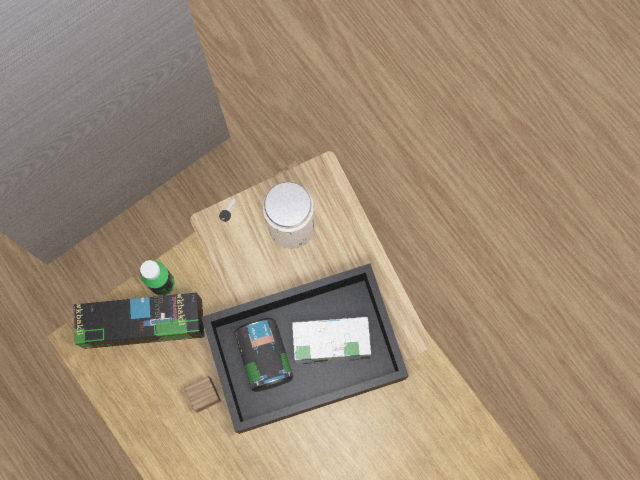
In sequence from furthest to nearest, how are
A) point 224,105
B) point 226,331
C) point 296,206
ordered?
point 224,105 > point 226,331 > point 296,206

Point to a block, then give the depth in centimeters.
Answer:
(202,394), 165.0 centimeters

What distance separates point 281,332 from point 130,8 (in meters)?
0.62

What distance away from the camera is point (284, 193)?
1615 millimetres

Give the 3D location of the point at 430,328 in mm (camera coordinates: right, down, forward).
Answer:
(271, 217, 2400)

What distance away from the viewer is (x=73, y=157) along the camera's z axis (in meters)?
2.04

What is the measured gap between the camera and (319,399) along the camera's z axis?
161.4 centimetres

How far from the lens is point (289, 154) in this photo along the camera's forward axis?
98.78 inches

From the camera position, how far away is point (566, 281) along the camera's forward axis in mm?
2421

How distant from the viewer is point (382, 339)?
1707 mm

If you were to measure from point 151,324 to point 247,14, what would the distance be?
1206mm

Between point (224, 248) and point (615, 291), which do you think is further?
point (615, 291)

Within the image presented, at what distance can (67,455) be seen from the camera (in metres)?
2.35

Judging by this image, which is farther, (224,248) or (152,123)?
(152,123)

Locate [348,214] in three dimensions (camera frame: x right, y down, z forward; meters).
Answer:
(0.051, -0.046, 1.763)

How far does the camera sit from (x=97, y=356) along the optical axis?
171.2 cm

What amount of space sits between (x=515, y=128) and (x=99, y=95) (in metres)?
1.12

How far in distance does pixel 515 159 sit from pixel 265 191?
0.94 meters

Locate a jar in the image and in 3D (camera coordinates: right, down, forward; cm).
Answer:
(289, 215), at (-5.0, -4.0, 160.6)
